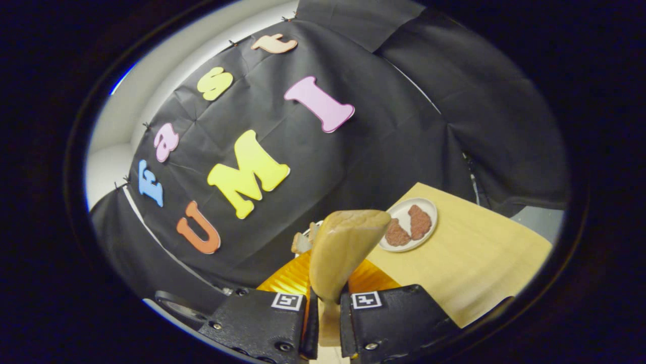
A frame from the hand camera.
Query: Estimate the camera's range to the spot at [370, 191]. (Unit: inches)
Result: roughly 26.0 inches
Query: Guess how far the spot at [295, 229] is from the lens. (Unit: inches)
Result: roughly 26.7 inches
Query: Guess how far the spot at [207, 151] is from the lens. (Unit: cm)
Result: roughly 62.4 centimeters
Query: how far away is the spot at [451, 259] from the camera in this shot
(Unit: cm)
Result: roughly 22.8 centimeters
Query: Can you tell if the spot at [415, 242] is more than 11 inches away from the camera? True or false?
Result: true
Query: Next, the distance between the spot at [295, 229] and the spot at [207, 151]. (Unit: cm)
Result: roughly 60.2 centimeters
